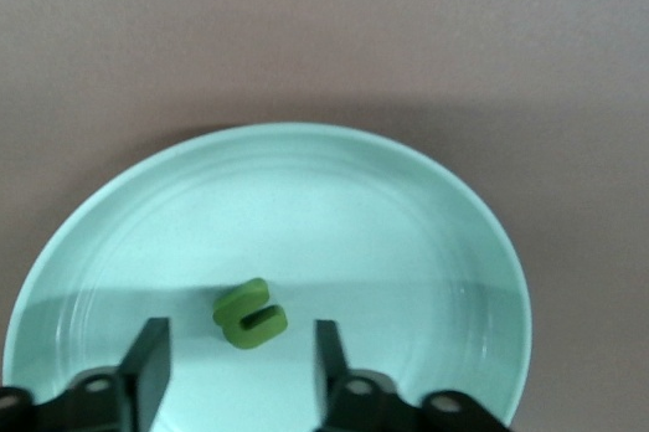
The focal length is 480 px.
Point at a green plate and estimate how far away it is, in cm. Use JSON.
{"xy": [367, 238], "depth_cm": 19.2}
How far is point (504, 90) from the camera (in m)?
0.19
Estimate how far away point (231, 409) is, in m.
0.21
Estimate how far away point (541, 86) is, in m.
0.19
